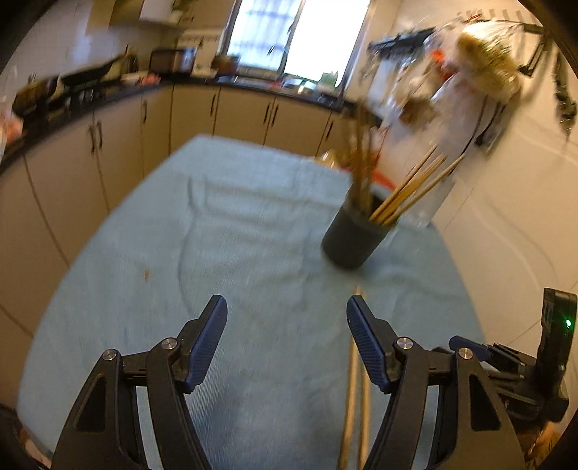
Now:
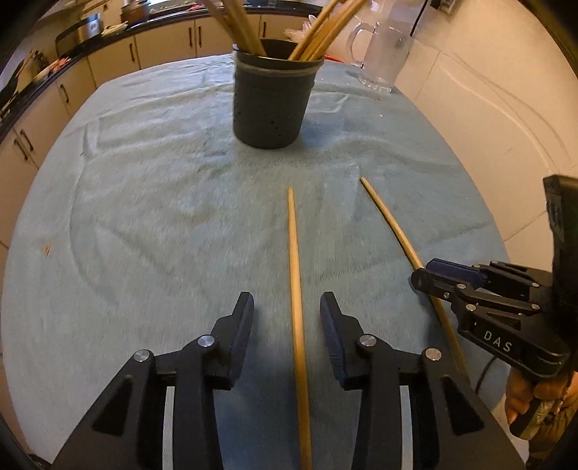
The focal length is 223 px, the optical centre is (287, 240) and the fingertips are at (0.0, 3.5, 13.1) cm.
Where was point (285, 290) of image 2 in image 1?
[345, 365]
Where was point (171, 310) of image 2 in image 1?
[271, 364]
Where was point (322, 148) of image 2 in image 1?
[376, 275]
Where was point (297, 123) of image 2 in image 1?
[367, 256]
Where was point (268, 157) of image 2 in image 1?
[343, 274]
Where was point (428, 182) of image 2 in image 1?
[440, 308]
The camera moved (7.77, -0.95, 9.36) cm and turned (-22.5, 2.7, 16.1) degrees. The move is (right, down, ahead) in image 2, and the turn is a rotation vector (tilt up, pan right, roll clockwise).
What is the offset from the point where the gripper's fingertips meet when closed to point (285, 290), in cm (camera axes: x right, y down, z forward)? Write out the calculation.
In image 1: (345, 365)
Lens distortion: too large to triangulate
Depth ≈ 15.3 cm
Right of the camera = (x − centre x) × depth / focal length = (285 − 287) × 15.3 / 223 = -0.1 cm
Down from the camera = (y − centre y) × depth / focal length = (290 − 240) × 15.3 / 223 = 3.4 cm
Offset = (right, down, depth) − fingertips = (-0.1, 3.4, 15.3) − (0.0, 3.5, 13.1) = (-0.1, -0.1, 2.2) cm
Is that point where the fingertips would close? no
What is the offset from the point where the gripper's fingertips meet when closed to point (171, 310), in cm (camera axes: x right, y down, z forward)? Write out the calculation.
In image 1: (271, 364)
Lens distortion: too large to triangulate
Depth ≈ 13.3 cm
Right of the camera ≈ -8.1 cm
Down from the camera ≈ 4.8 cm
Offset = (right, down, depth) − fingertips = (-8.1, 4.8, 13.3) − (0.0, 3.5, 13.1) = (-8.1, 1.3, 0.2) cm
Is that point where the fingertips would close? no
